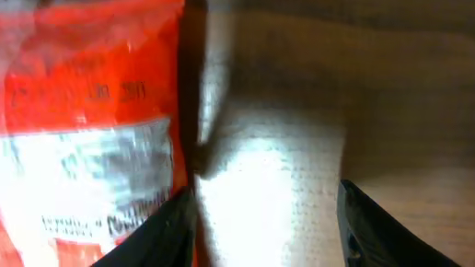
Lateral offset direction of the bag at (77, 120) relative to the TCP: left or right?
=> left
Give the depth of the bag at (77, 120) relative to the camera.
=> around 6.6 centimeters
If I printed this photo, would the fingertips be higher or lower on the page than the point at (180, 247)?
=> higher
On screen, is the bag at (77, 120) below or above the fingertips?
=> above
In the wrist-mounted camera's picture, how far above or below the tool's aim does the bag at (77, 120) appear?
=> 4.0 centimeters up
